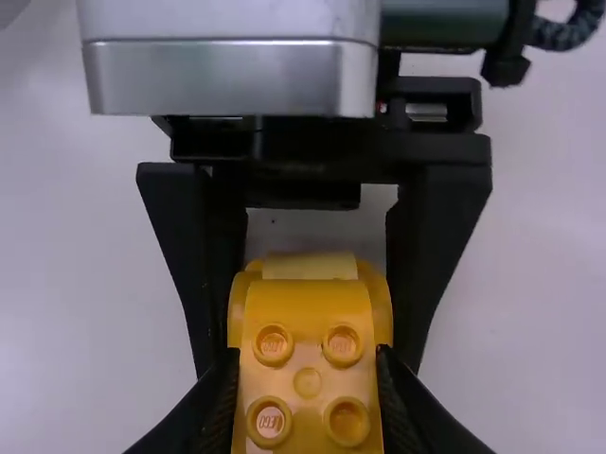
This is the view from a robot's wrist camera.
measured depth of point (453, 410)	13.5 cm
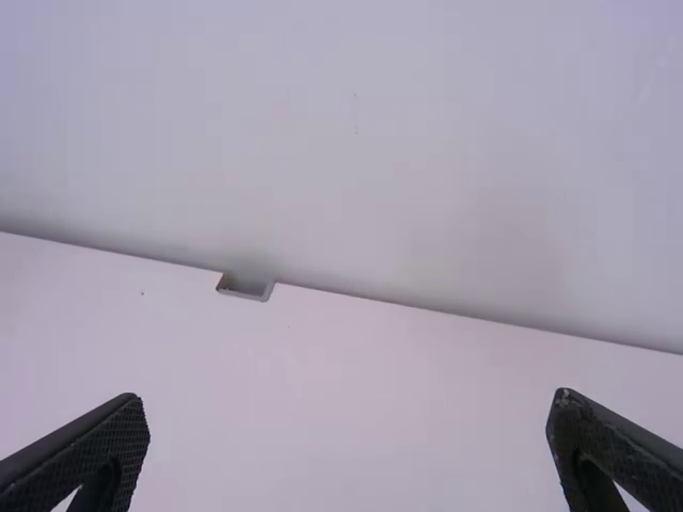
measured depth of point (292, 166)	40.7 cm
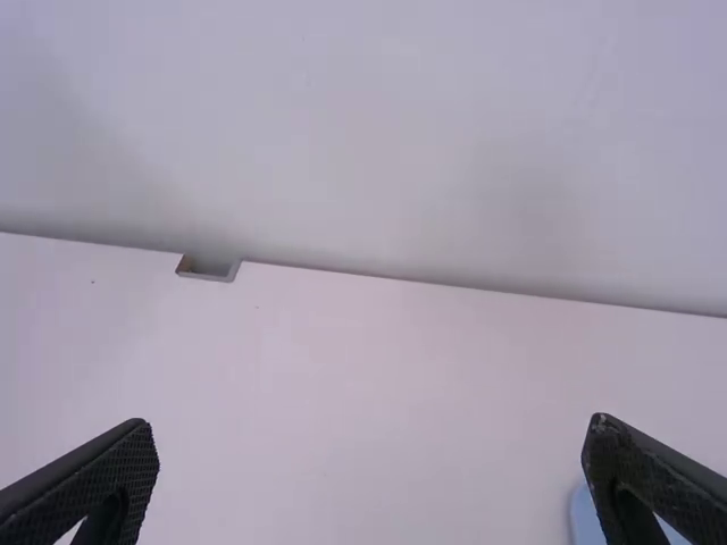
measured depth of point (553, 307)	45.7 cm
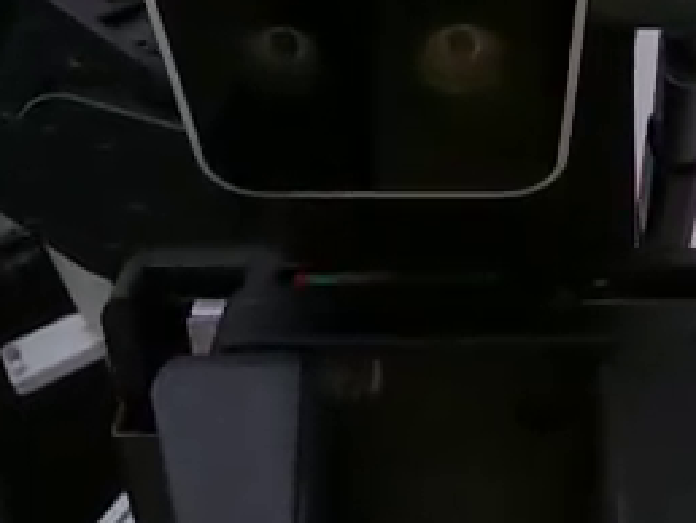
measured depth of point (308, 90)	11.5 cm
